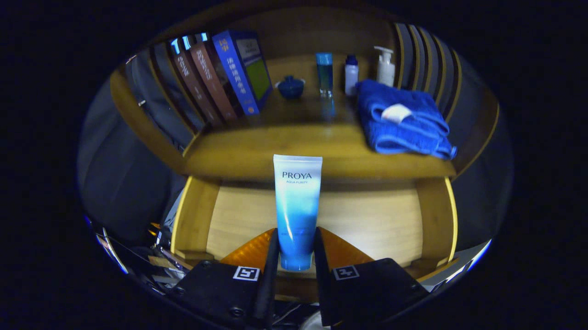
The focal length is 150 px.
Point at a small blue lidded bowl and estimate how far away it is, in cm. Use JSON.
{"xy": [291, 87], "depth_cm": 29.4}
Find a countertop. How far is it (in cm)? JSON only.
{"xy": [276, 147], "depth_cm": 24.3}
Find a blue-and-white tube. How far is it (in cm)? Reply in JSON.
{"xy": [296, 206], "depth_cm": 12.7}
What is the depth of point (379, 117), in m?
0.176
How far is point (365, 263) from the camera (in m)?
0.065
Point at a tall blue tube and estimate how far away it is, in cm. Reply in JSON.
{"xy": [325, 73], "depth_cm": 25.7}
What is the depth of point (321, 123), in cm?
26.3
